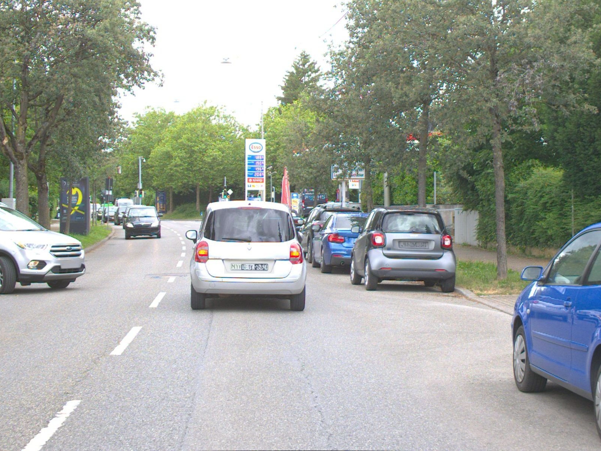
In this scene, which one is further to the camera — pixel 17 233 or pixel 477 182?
pixel 477 182

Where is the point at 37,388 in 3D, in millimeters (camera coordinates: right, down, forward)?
(-2205, 1358, 10794)

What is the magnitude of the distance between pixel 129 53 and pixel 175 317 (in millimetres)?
23403

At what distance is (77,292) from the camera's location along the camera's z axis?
22549mm

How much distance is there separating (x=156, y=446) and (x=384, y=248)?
15.6 m

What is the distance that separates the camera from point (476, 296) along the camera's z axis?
22.4 meters

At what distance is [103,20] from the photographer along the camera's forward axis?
40490 mm

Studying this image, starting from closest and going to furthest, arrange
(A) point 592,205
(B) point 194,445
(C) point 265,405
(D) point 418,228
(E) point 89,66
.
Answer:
(B) point 194,445, (C) point 265,405, (D) point 418,228, (A) point 592,205, (E) point 89,66

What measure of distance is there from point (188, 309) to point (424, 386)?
7.96 meters

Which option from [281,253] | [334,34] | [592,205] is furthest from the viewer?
[334,34]

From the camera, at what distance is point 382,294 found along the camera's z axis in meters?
22.1

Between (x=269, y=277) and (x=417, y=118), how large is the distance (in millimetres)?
19291

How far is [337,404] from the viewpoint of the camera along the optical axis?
9.77 metres

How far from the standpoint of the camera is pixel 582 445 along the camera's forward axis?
8.39m

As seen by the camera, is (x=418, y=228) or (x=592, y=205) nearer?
(x=418, y=228)

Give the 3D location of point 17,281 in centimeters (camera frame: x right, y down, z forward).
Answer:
(-510, 100, 2319)

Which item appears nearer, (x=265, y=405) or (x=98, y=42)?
(x=265, y=405)

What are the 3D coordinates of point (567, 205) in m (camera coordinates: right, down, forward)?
(6.67, -0.49, 32.27)

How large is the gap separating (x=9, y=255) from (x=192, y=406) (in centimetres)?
1447

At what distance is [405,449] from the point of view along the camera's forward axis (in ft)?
26.5

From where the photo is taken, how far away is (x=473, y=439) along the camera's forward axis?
331 inches

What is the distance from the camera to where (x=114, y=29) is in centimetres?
3967

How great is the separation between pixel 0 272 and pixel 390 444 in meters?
16.3
